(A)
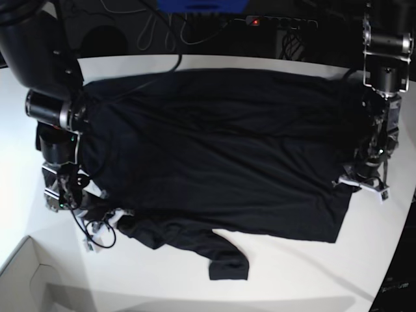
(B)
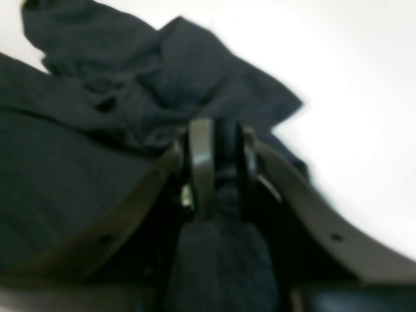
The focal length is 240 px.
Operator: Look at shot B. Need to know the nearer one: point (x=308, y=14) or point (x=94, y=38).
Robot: point (x=308, y=14)
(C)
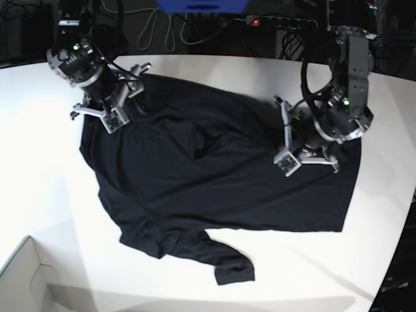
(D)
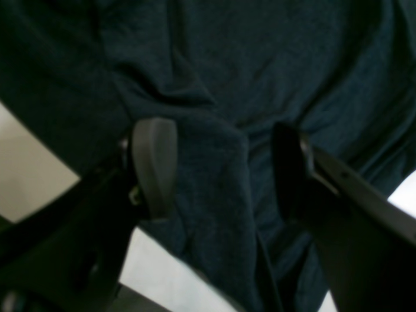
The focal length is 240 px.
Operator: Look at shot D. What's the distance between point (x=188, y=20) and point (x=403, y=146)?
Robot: 7.8 in
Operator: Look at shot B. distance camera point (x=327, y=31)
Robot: 5.8 in
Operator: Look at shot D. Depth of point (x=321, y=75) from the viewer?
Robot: 7.3 in
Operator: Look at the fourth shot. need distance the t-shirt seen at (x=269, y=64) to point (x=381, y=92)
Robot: 3.8 in
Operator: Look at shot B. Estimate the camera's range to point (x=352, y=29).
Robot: 5.6 in
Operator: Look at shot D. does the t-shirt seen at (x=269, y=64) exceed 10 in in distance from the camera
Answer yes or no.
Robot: no
